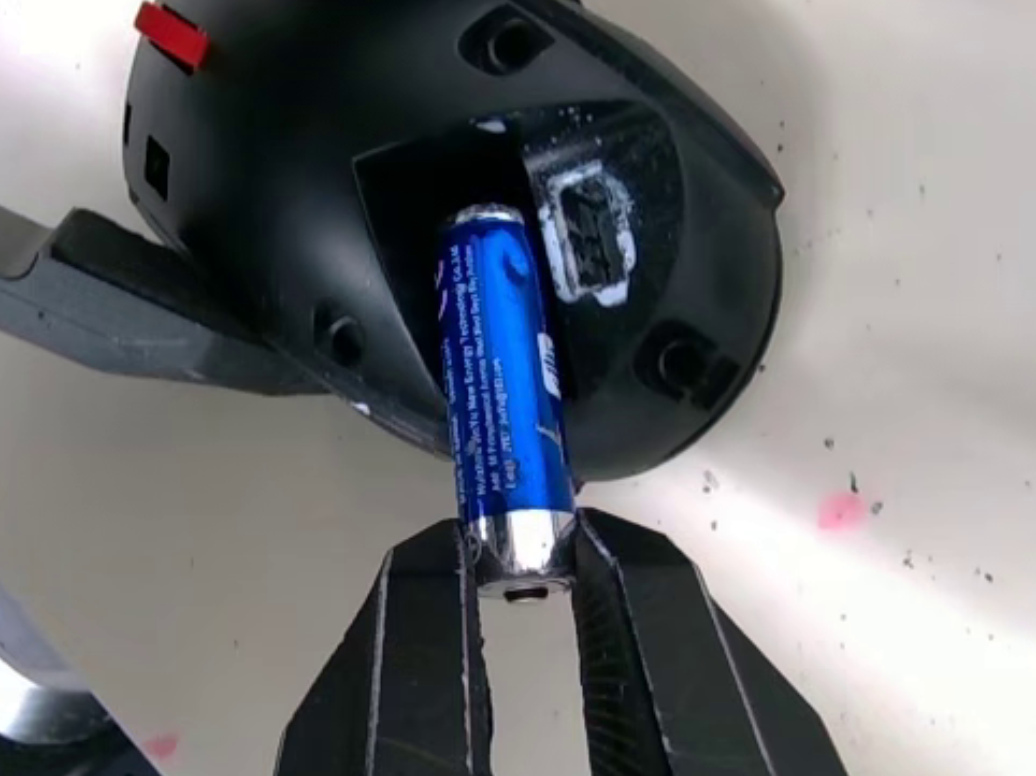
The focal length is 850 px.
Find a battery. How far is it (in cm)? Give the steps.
Location: (501, 379)
Edge pixels: (484, 207), (526, 592)
Size in pixels = sqrt((526 - 484)**2 + (592 - 207)**2) = 387 px
Real size ~ 4.7 cm
Distance = focal length * real size / size in pixels = 850 * 4.7 / 387 = 10.3 cm
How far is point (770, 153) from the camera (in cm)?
11.1
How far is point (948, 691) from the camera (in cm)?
10.9
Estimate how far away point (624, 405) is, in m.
0.11
